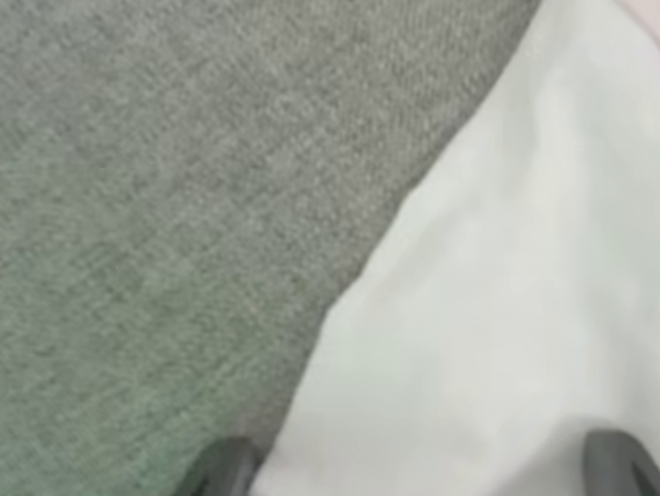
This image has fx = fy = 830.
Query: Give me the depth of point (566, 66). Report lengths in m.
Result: Around 0.104m.
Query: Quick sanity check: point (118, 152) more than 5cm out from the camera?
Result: Yes.
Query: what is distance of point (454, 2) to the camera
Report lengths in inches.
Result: Around 4.9in.
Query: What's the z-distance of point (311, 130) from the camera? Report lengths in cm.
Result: Around 12.2cm.
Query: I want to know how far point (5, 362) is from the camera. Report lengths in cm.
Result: Around 11.8cm.
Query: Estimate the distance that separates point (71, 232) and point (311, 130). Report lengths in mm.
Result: Around 36mm.
